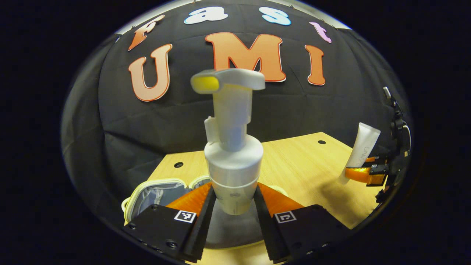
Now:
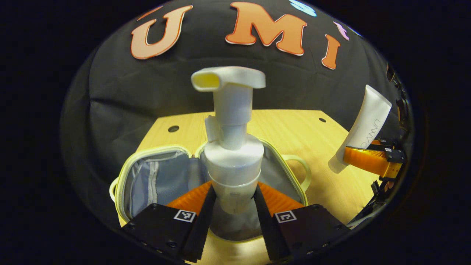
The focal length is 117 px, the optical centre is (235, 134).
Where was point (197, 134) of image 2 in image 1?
[197, 169]
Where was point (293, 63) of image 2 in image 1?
[278, 91]
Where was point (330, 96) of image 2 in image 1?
[327, 114]
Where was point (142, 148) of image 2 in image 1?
[152, 178]
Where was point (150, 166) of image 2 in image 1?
[156, 192]
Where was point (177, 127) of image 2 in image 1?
[182, 163]
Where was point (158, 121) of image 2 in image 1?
[166, 157]
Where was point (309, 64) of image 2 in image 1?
[295, 87]
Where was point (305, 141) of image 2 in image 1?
[298, 169]
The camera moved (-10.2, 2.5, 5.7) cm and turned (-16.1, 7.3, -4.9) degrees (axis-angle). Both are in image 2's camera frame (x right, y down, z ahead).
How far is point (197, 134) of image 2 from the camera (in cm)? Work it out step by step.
Match in image 1: (197, 169)
Lens distortion: too large to triangulate
Depth ≈ 48.1 cm
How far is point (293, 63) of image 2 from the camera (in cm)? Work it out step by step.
Match in image 1: (278, 91)
Lens distortion: too large to triangulate
Depth ≈ 43.8 cm
